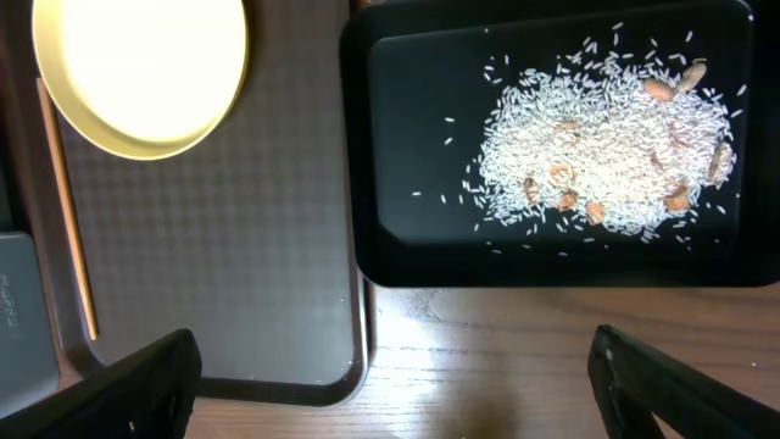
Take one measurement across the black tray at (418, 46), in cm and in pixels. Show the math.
Actual span ≈ 27.5 cm
Edge pixels: (347, 143), (769, 143)
Span in the image = 769 - 347 = 422 px
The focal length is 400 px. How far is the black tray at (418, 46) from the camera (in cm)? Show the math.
Distance from the camera = focal length · actual span / span in the image = 400 · 27.5 / 422 = 26.1 cm
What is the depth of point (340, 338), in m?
0.332
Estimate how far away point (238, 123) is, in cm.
31.7
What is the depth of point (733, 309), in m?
0.276
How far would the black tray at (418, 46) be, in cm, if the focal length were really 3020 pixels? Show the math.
Distance from the camera = focal length · actual span / span in the image = 3020 · 27.5 / 422 = 196.8 cm
